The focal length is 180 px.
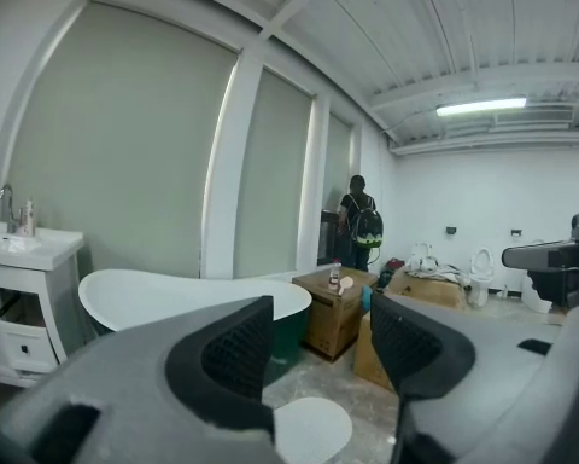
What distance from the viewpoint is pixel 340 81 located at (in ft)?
5.520

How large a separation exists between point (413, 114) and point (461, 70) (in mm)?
1133

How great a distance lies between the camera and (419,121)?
2.324 meters

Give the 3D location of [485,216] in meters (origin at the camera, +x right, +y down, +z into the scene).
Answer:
(3.467, -0.158, 2.138)

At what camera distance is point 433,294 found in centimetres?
106.6

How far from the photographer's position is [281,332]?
3.051 ft

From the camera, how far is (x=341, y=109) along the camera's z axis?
2.105 metres

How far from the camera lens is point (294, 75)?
5.194ft

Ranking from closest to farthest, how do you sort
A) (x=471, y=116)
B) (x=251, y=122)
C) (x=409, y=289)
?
1. (x=409, y=289)
2. (x=251, y=122)
3. (x=471, y=116)

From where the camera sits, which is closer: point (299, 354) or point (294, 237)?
point (299, 354)

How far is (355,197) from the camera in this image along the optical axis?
6.410 feet

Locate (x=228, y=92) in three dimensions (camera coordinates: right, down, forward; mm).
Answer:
(-555, -1135, 1260)

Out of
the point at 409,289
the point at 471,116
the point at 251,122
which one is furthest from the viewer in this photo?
the point at 471,116

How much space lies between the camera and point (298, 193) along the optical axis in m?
1.976

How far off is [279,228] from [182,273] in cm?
95.8

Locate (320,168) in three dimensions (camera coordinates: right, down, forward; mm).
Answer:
(324, -689, 1878)

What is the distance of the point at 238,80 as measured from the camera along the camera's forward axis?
4.075 ft

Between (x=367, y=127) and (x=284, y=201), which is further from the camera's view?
(x=367, y=127)

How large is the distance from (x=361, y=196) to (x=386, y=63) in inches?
64.38

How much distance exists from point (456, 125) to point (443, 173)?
0.972 metres

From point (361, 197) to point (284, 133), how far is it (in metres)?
1.121

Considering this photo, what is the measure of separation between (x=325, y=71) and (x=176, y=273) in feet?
7.981
